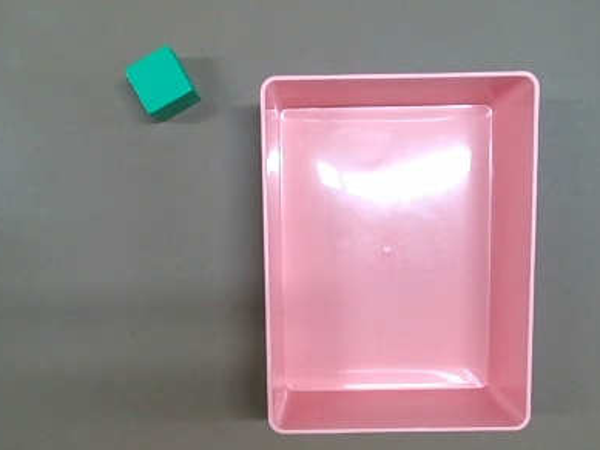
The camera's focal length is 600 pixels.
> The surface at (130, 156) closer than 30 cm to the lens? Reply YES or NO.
NO
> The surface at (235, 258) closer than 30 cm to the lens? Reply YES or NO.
NO
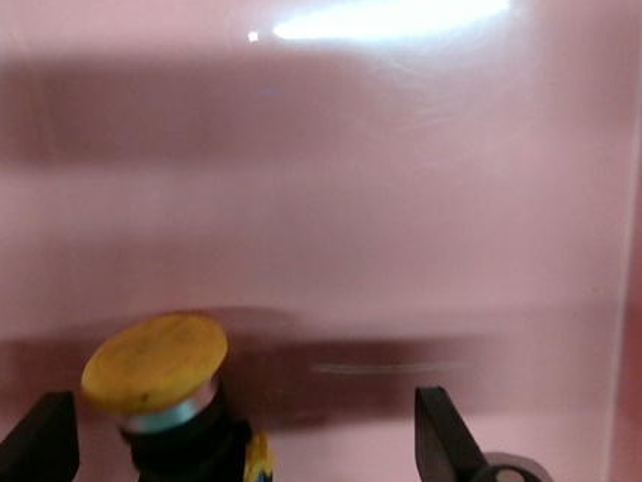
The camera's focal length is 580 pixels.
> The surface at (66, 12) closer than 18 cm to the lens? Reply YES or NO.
YES
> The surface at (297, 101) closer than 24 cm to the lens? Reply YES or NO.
YES
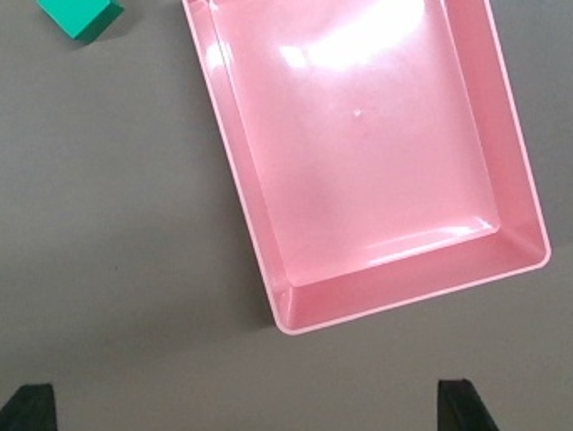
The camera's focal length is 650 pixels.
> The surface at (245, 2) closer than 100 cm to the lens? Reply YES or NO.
YES
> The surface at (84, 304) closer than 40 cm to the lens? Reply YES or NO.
NO
